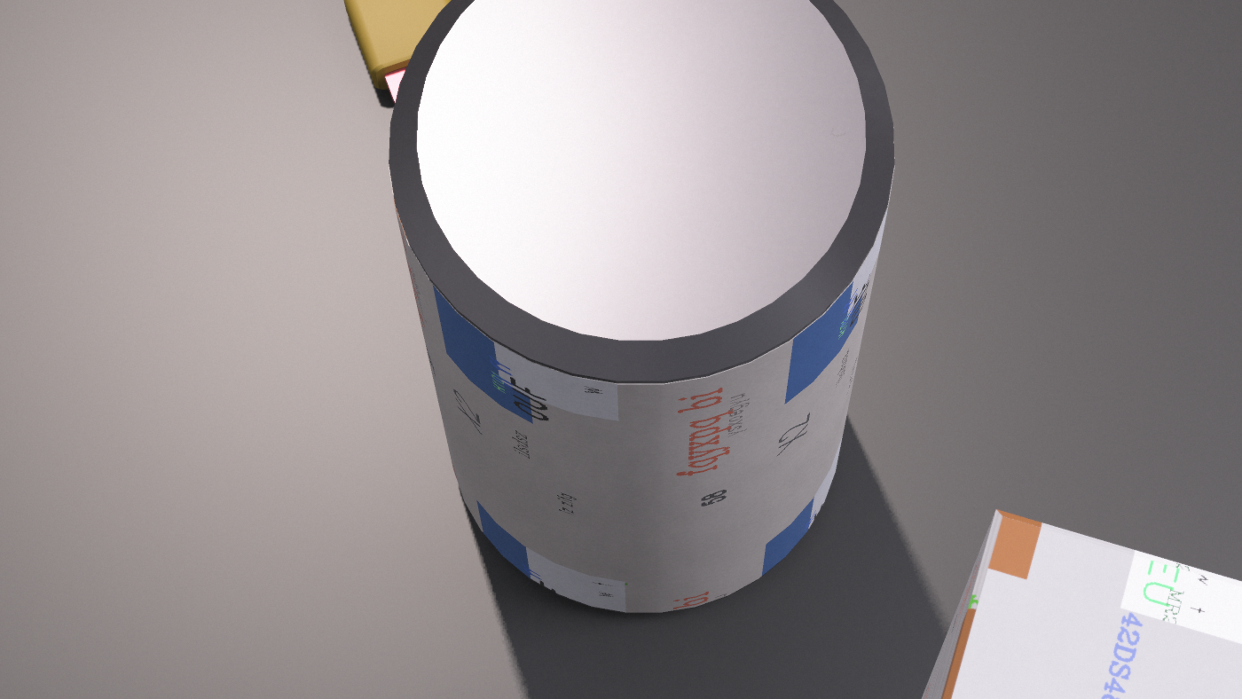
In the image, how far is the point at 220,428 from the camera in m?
0.473

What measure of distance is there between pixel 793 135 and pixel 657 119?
0.058 ft

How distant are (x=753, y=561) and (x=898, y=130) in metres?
0.090

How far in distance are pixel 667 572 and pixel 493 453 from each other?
0.145ft

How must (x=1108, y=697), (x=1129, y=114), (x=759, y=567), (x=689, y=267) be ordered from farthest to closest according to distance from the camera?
(x=1129, y=114), (x=759, y=567), (x=689, y=267), (x=1108, y=697)

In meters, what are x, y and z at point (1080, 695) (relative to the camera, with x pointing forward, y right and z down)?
(0.275, 0.046, 0.034)

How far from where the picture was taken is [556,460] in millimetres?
388

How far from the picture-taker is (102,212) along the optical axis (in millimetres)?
487

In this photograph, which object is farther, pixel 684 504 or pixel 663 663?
pixel 663 663

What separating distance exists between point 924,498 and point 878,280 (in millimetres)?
40

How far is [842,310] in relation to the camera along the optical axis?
362 millimetres

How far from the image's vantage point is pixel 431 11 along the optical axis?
19.29 inches

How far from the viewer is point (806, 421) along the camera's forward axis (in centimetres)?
39.4

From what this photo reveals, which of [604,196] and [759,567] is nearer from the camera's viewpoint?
[604,196]

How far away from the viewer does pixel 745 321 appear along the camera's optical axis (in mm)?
349

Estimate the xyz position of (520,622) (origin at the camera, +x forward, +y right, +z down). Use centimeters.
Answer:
(46.1, -1.7, 4.5)

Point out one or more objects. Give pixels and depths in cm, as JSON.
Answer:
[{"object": "can", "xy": [642, 277], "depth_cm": 35.1}]

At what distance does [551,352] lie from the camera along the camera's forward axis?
350mm
